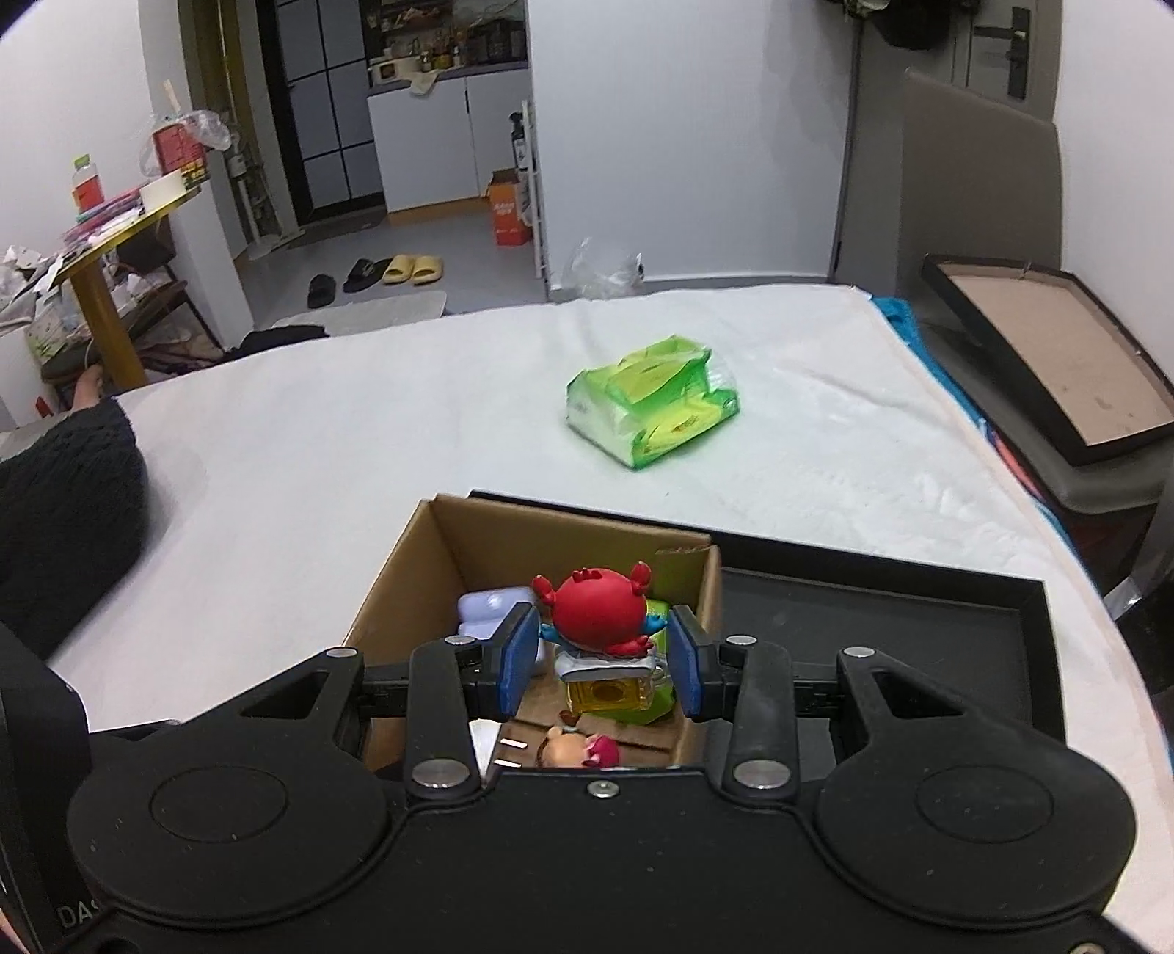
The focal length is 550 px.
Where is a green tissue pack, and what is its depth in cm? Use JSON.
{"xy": [642, 405], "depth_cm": 43.2}
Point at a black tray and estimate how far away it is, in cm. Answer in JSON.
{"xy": [972, 630], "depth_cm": 29.0}
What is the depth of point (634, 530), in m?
0.25
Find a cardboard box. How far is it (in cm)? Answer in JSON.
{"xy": [507, 190], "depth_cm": 183.3}
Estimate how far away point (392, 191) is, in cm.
224.2
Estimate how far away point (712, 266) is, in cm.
152.4
